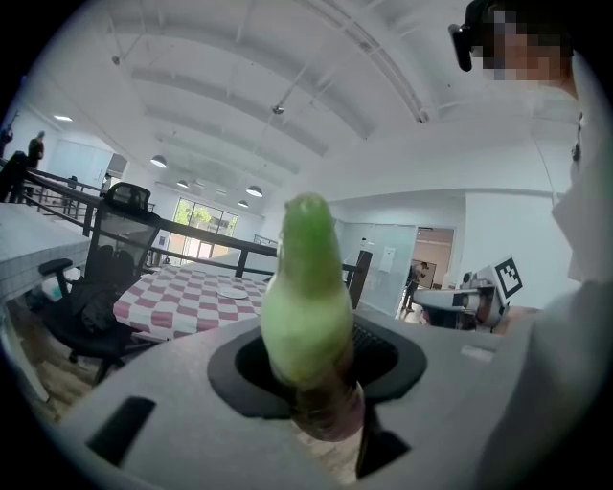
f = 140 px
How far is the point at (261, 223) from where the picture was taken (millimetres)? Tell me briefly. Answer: In this image, the depth of the point at (261, 223) is roughly 6518 mm.
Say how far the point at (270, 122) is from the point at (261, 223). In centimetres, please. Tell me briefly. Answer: As the crow flies, the point at (270, 122) to the point at (261, 223) is 443.9 cm.
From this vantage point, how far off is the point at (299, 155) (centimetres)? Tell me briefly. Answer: The point at (299, 155) has a depth from the camera of 394.2 cm.
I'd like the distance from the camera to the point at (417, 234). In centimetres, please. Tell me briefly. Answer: From where the picture was taken, the point at (417, 234) is about 323.6 cm away.
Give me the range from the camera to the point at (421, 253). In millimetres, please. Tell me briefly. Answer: In camera coordinates, the point at (421, 253) has a depth of 4977 mm.
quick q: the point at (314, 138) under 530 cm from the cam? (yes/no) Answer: Yes.
